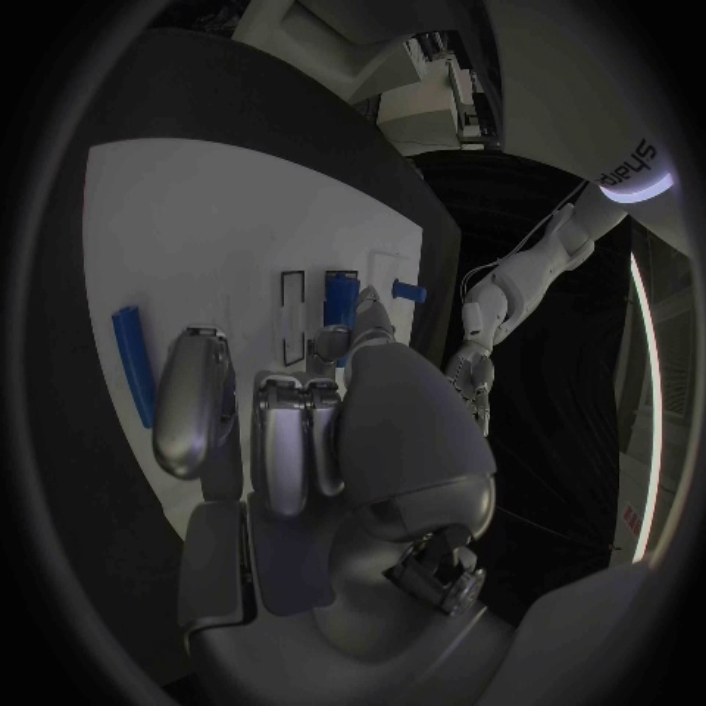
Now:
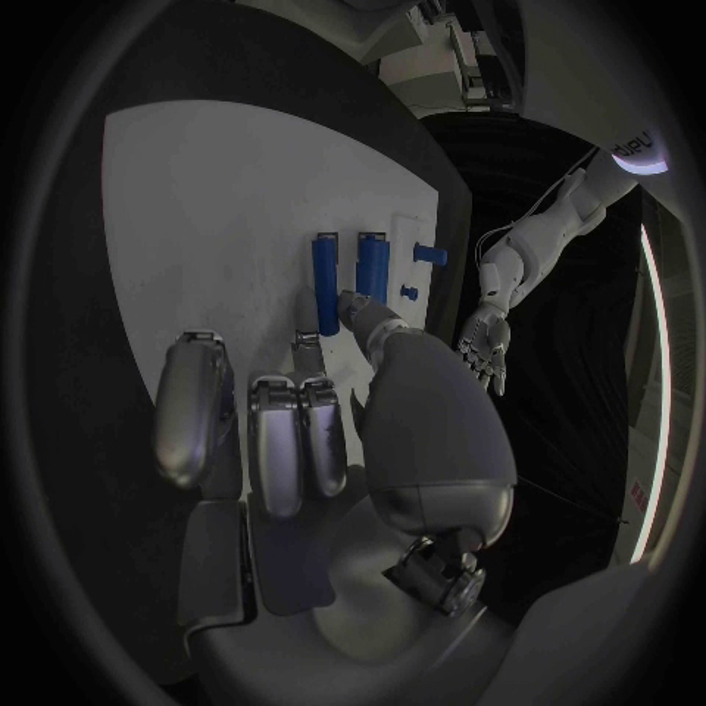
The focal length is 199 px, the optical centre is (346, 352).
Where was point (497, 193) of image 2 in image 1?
[488, 230]
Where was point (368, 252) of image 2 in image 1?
[337, 290]
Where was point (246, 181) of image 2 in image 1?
[217, 217]
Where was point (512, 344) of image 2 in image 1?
[496, 383]
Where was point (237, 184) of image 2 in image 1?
[208, 220]
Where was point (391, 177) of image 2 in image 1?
[371, 214]
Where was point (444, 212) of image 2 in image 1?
[429, 249]
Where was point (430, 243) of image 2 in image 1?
[411, 280]
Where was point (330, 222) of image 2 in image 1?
[301, 260]
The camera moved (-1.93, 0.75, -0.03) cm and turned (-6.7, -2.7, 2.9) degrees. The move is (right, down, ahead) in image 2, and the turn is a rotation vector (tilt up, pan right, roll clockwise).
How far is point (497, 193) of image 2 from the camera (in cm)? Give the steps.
Match in image 1: (488, 230)
Lens distortion: too large to triangulate
Depth ≈ 76.1 cm
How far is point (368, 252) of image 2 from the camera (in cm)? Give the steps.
Match in image 1: (337, 290)
Lens distortion: too large to triangulate
Depth ≈ 15.0 cm
